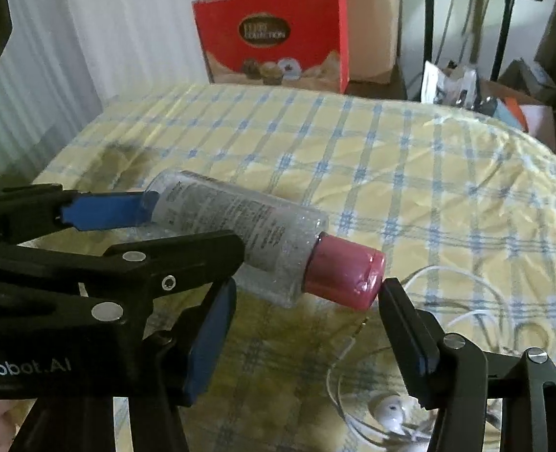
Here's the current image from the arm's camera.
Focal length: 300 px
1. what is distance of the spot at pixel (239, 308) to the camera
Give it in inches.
The camera is 6.5 in from the spot at pixel (239, 308).
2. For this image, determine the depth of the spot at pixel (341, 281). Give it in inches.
About 4.3 in from the camera.
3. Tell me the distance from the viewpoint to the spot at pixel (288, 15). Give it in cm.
I'd say 48.2 cm.
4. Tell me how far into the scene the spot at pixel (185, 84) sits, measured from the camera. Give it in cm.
Depth: 35.3 cm.
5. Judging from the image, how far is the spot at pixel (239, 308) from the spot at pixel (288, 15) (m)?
My estimate is 0.553 m.
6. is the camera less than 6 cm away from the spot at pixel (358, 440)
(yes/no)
No
